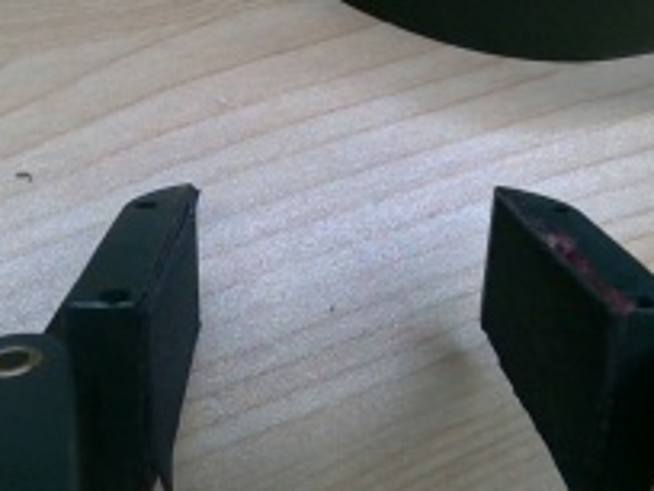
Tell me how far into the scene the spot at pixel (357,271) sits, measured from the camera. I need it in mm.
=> 117 millimeters
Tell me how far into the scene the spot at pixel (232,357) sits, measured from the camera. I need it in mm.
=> 106 millimeters
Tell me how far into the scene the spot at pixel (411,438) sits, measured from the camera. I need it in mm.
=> 106 millimeters
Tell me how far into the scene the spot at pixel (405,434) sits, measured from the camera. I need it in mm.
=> 106 millimeters
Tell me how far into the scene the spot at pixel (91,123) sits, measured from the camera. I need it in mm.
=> 119 millimeters
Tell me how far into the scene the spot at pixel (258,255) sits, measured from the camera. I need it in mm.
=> 115 millimeters
